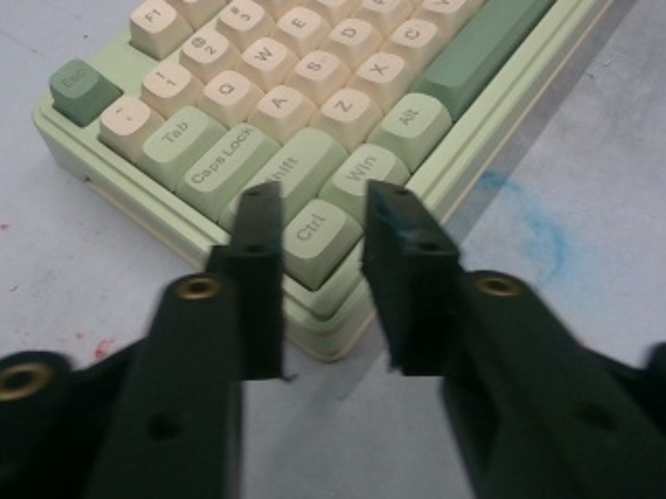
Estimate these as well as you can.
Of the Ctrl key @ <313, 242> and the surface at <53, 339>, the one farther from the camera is the surface at <53, 339>.
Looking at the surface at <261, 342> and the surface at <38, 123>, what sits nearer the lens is the surface at <261, 342>.
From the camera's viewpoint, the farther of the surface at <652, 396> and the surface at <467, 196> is the surface at <467, 196>.
